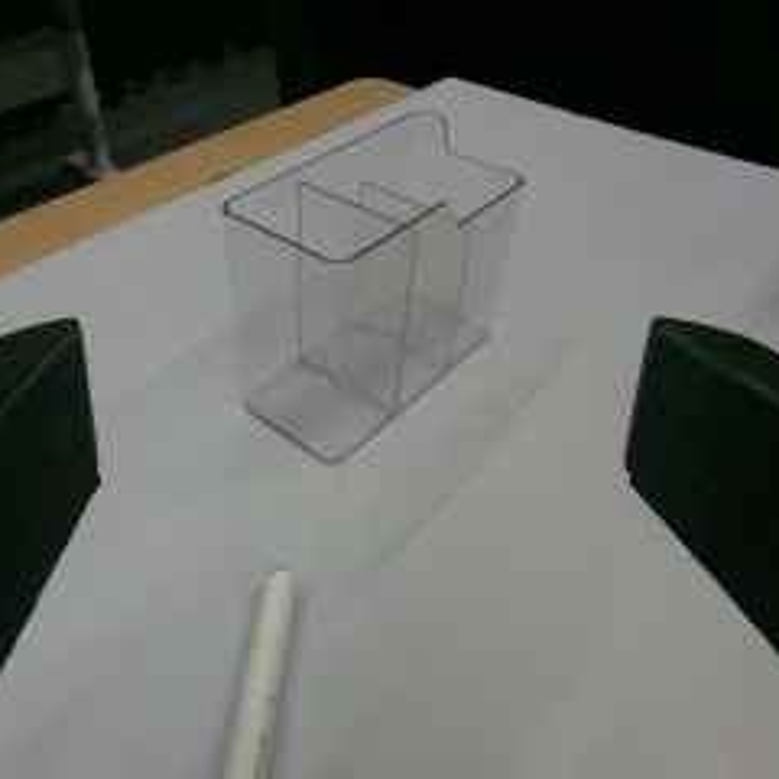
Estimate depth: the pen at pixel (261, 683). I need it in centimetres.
22.6
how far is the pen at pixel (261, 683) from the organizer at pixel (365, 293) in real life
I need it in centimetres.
13.6
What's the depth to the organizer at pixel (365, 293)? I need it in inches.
9.9
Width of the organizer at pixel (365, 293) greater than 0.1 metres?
Yep
